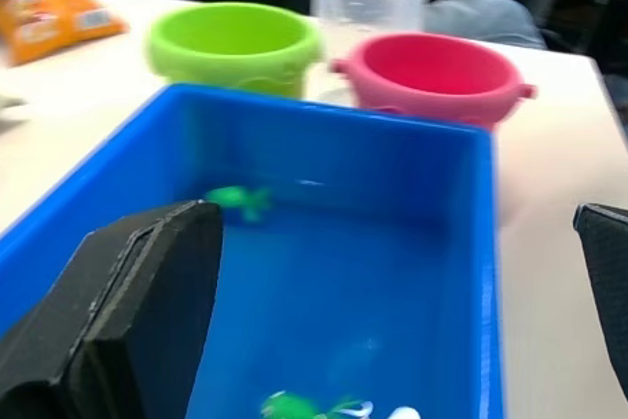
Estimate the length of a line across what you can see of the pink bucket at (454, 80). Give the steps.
Actual size ≈ 13.6 cm
Edge pixels: (335, 60), (534, 94)
Size in the image = √((534 − 335)² + (94 − 60)²) = 202 px
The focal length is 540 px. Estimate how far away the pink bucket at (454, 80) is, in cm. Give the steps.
Distance from the camera = focal length × actual size ÷ size in the image = 540 × 13.6 ÷ 202 = 36.4 cm
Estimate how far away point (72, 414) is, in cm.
5.6
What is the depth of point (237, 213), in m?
0.334
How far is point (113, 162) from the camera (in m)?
0.261
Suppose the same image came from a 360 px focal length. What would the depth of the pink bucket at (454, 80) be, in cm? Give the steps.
Distance from the camera = focal length × actual size ÷ size in the image = 360 × 13.6 ÷ 202 = 24.2 cm
